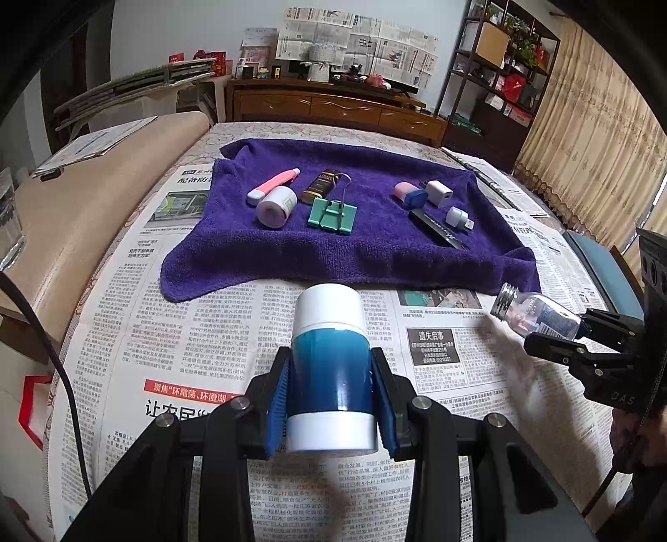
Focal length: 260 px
Input: Point column 137, row 372 is how far from the camera? Give it in centimetres. Digits only.
Output: 12.9
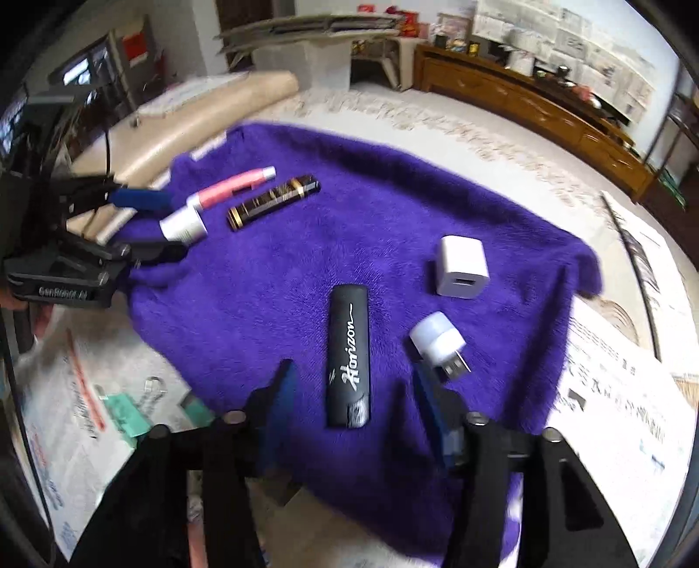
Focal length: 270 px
Input: Point column 380, row 403 is how far from the camera? Give it in centimetres. Digits only.
Output: 13.1
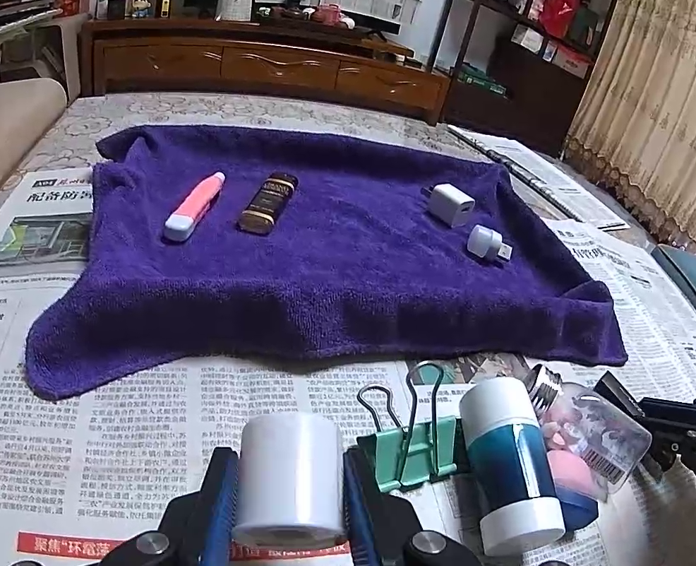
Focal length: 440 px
Input: Point column 567, row 51 is how far from the camera? Give it in centimetres. Digits only.
Output: 219.9
